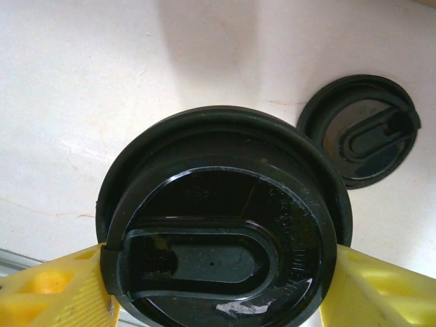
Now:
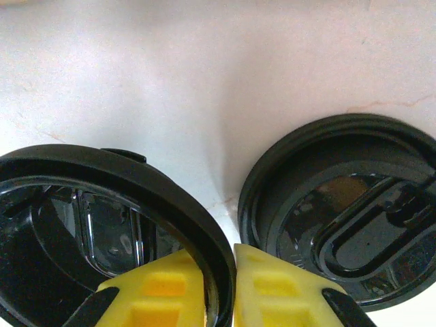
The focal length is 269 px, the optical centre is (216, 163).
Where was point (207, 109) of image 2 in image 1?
[316, 44]
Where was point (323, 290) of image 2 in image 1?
on the gripper
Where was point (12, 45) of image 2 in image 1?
out of view
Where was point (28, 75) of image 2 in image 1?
out of view
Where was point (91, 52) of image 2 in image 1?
out of view
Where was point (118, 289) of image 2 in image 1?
on the gripper
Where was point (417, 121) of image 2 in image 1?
[408, 93]
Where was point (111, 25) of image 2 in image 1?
out of view
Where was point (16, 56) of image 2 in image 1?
out of view
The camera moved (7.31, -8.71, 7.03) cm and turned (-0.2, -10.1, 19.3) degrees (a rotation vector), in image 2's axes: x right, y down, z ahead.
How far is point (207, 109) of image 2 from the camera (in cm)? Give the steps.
Match in image 1: (316, 44)
Lens distortion: small
Corrected for the turn = (316, 44) rotated by (0.2, 10.1, -19.3) degrees = (323, -2)
Shift in x = 323 - 207 = 116 px
Pixels from centre = 323 - 216 = 107 px
Depth = (focal length * move right - pixels from centre * move ahead) / shift = (269 * 7.31 - 107 * 7.03) / 116 = (1966.39 - 752.21) / 116 = 1214.18 / 116 = 10.5 cm
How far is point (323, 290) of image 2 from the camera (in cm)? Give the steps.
Match in image 1: it moves with the camera, so can't triangulate
Estimated depth ~ 6.2 cm
